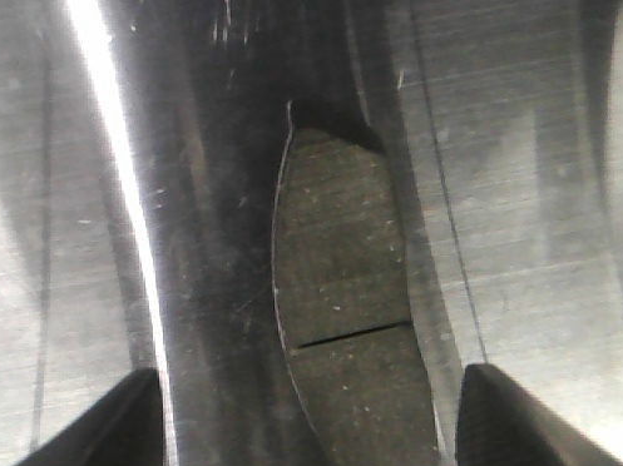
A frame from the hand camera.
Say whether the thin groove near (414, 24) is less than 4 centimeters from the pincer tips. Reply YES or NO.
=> NO
